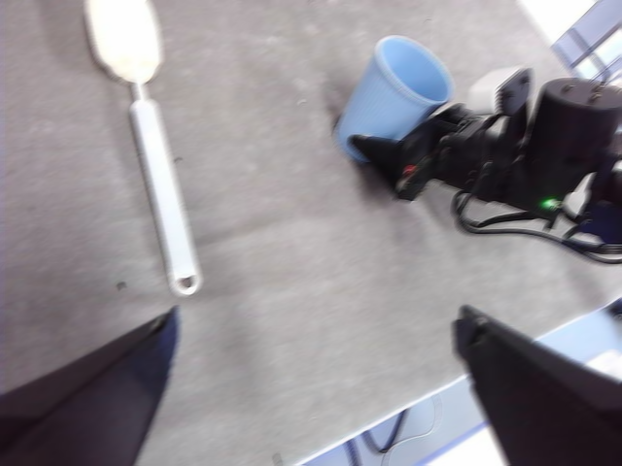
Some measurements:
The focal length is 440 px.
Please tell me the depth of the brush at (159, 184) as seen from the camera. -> 33.3 cm
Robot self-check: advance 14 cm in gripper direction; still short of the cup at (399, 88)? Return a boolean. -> true
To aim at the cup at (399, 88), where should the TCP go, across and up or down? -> right: 6.5 cm, up: 5.7 cm
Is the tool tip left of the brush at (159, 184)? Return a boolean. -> false
